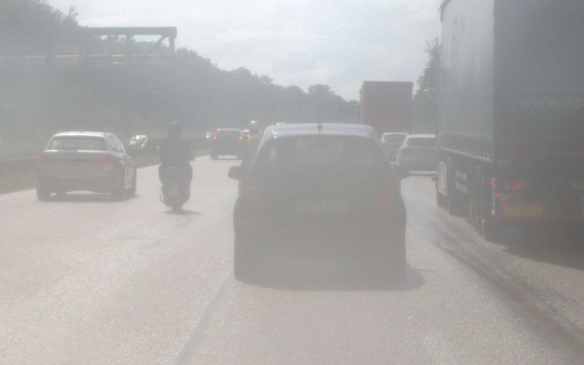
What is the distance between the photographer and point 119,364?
12672 millimetres

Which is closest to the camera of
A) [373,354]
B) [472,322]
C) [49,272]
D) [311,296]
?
[373,354]

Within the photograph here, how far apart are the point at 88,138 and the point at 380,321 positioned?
1024 inches

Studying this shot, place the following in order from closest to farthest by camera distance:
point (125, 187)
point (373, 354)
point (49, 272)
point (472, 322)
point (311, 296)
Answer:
point (373, 354) → point (472, 322) → point (311, 296) → point (49, 272) → point (125, 187)

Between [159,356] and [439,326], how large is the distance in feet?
9.66

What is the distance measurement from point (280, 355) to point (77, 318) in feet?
9.19

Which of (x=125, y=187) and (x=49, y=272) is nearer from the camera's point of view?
(x=49, y=272)

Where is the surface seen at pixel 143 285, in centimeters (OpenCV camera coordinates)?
(-146, 100, 1908)

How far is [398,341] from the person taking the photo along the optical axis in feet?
46.3

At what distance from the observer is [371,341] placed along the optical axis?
46.2ft

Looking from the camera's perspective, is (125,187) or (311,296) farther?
(125,187)

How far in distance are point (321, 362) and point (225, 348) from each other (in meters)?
0.96

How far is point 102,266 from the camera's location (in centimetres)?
2173

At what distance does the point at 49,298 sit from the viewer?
17627mm

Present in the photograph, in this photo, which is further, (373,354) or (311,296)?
(311,296)

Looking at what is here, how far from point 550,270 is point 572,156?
9.48 feet

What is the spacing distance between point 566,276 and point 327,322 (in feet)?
17.3

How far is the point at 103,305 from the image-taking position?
1696 centimetres

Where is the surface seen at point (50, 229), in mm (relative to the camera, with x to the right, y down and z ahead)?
(-3645, 710, 29369)

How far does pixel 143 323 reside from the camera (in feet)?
50.6

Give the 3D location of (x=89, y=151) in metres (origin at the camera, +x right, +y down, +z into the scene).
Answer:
(-4.25, -0.65, 40.83)

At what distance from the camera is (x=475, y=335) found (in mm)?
14567

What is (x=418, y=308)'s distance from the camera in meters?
16.6
